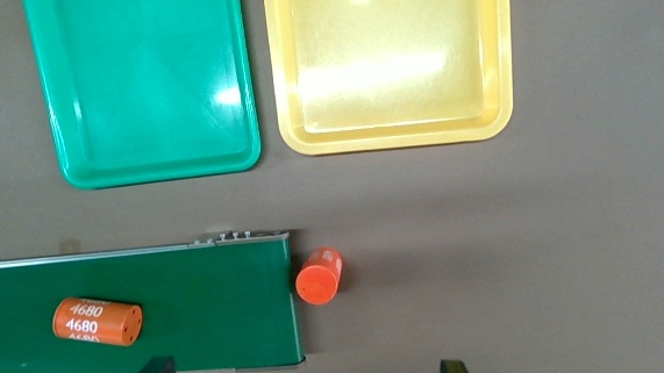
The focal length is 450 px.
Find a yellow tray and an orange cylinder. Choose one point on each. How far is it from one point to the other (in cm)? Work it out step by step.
Yellow tray: at (388, 16), depth ≈ 51.7 cm
Orange cylinder: at (91, 321), depth ≈ 50.2 cm
Gap in the image plane ≈ 48.3 cm
Depth gap = 51.7 − 50.2 = 1.5 cm
Distance = √(gap in the image plane² + depth gap²) = √(48.3² + 1.5²) = 48.3 cm
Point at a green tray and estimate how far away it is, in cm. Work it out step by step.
Location: (133, 7)
Opposite edges: (37, 61), (243, 31)
Size in pixels = √((243 − 37)² + (61 − 31)²) = 208 px
Real size ≈ 25.1 cm
Distance from the camera = focal length × real size / size in pixels = 450 × 25.1 / 208 = 54.3 cm
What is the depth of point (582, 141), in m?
0.527
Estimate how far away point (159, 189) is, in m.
0.570
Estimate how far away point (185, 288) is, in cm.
51.7
